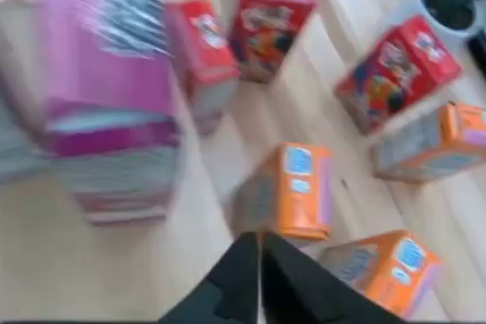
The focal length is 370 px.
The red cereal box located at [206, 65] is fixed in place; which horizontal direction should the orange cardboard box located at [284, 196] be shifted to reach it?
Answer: left
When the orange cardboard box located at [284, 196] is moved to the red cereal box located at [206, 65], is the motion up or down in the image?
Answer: up
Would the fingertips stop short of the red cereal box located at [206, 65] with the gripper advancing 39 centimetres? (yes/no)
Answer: no
